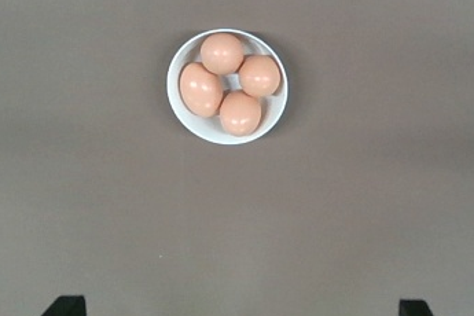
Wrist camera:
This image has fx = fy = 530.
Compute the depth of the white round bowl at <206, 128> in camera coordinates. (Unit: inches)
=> Somewhere near 21.6 in.
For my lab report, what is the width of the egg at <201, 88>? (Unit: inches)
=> roughly 1.9 in
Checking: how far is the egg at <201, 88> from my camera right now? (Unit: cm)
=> It's 52.5 cm away.
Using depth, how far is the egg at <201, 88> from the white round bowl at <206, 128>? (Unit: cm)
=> Close to 4.6 cm.
